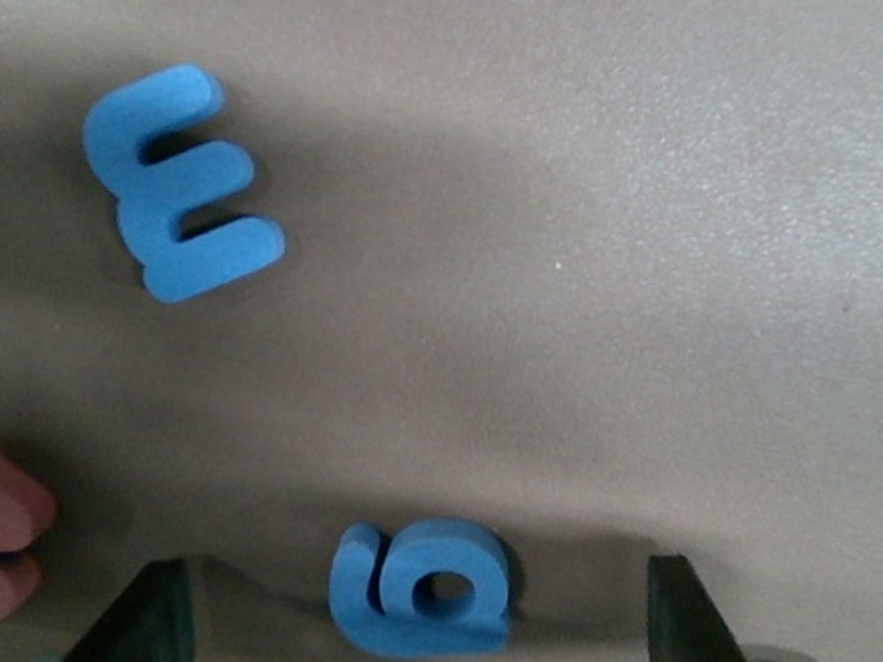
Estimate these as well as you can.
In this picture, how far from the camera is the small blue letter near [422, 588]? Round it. 0.15 metres
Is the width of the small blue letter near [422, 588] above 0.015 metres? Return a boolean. true
